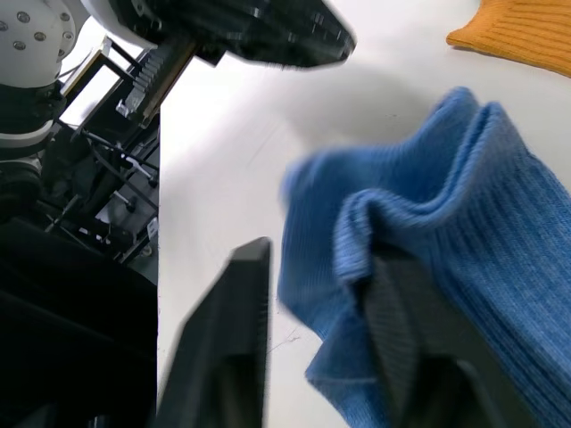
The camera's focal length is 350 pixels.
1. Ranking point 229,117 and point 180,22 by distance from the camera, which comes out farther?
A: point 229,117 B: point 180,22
A
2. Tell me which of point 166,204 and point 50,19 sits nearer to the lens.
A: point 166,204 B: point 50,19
B
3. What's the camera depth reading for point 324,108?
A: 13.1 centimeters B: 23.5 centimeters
B
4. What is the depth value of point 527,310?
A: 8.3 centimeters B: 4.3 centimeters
A
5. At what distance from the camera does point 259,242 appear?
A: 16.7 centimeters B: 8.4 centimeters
B
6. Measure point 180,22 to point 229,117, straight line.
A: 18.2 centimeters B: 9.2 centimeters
A
